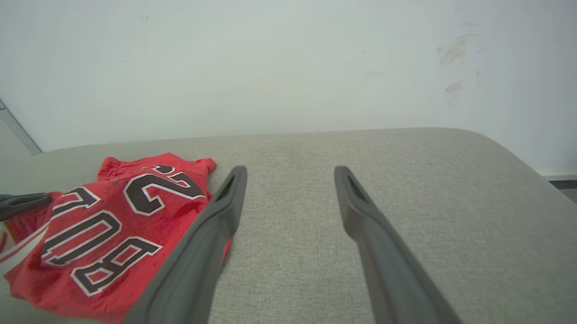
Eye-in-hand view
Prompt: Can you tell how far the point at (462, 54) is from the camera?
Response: Around 0.51 m

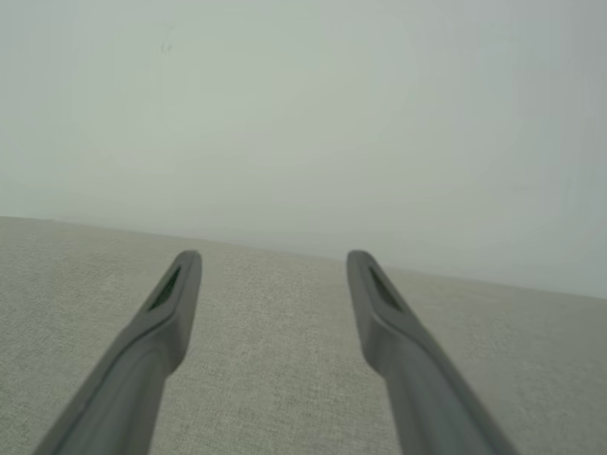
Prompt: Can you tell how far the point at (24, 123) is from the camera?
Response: Around 0.69 m

